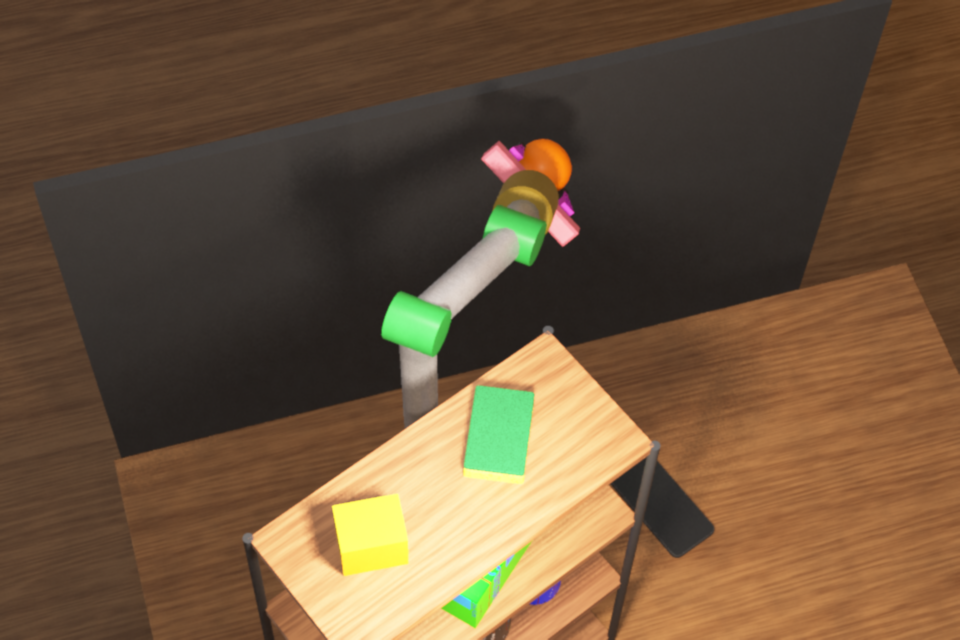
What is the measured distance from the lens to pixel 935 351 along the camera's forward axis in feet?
9.043

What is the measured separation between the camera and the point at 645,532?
8.544 ft

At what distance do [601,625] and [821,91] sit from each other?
2.882ft

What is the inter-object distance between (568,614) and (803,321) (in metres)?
0.680

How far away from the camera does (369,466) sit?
2005 millimetres

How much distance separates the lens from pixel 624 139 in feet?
9.146

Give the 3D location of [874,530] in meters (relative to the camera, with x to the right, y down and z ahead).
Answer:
(0.542, 0.289, 2.613)

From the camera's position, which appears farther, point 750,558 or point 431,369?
point 750,558

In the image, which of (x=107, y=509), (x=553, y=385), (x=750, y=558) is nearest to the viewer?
(x=553, y=385)

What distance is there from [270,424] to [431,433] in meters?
0.693

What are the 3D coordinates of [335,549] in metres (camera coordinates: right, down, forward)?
(-0.149, 0.236, 1.957)

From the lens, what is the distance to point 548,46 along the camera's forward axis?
13.022 feet

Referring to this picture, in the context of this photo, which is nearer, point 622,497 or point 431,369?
point 431,369

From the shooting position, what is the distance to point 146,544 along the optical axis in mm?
2580

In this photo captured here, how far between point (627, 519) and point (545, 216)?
0.383 meters

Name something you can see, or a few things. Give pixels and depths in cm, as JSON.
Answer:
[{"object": "phone", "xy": [666, 509], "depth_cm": 261.3}]

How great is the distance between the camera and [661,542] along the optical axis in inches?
102.00

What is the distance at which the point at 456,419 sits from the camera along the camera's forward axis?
80.10 inches
